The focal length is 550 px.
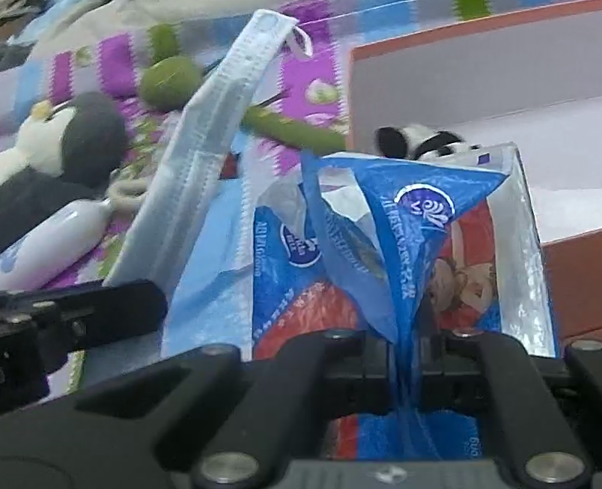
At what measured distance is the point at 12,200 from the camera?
2.053 feet

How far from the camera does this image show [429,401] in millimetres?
95

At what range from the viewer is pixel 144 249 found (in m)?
0.208

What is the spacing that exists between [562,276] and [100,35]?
873 mm

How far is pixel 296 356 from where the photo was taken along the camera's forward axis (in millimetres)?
95

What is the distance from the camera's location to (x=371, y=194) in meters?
0.140

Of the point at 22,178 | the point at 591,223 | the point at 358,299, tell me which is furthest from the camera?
the point at 22,178

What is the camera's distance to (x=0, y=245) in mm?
622

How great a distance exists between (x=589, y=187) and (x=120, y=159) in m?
0.570

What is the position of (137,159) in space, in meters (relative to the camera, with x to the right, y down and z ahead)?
(-0.221, -0.108, 0.717)

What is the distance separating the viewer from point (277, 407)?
0.076m

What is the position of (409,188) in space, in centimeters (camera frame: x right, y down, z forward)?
(2.8, -1.4, 13.9)

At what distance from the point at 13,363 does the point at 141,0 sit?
94.0 centimetres

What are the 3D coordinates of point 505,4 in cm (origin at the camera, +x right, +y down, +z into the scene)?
(28.6, -34.0, 70.1)

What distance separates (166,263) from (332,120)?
0.472 m

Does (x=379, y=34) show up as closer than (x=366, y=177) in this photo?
No

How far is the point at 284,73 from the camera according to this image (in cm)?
75.3

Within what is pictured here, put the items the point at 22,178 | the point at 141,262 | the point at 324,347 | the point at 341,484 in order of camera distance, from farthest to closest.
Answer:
1. the point at 22,178
2. the point at 141,262
3. the point at 324,347
4. the point at 341,484

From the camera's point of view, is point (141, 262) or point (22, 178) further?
point (22, 178)

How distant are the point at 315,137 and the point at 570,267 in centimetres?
37.0

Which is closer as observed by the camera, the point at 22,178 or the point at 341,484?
the point at 341,484

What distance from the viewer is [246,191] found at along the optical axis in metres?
0.609

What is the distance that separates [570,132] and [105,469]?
0.556 meters
